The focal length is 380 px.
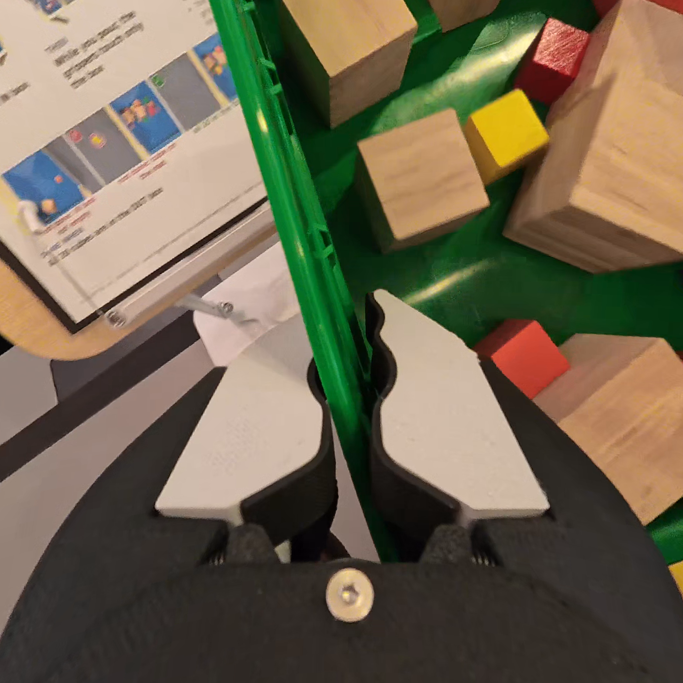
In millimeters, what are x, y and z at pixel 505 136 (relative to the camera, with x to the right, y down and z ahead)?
(67, -83, 150)

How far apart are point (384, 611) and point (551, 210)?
0.139m

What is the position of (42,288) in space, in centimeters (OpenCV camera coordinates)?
(-20.9, -3.8, 27.6)

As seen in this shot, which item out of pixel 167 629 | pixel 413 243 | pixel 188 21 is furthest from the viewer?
pixel 188 21

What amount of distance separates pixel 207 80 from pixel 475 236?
0.698ft

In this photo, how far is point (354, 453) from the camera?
9.3 cm

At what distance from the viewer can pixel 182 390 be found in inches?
17.80

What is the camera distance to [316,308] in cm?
9.1

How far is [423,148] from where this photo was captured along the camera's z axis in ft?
0.455

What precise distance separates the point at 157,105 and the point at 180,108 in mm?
15

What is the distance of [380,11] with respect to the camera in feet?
0.445

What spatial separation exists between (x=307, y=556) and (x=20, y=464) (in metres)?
0.403

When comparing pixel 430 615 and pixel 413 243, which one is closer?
pixel 430 615

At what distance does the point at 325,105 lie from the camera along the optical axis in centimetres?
15.7

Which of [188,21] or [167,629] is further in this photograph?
[188,21]

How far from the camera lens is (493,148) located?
15.0 centimetres

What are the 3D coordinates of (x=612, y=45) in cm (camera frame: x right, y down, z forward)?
(10.3, -11.2, 13.8)

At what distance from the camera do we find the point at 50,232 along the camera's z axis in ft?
0.876

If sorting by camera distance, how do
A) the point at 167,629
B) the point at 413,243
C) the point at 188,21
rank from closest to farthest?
the point at 167,629 < the point at 413,243 < the point at 188,21

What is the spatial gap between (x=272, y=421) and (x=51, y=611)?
0.041 meters

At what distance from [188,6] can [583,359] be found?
308 mm

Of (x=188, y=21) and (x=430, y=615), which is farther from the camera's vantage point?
(x=188, y=21)

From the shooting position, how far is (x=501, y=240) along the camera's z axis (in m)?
0.176
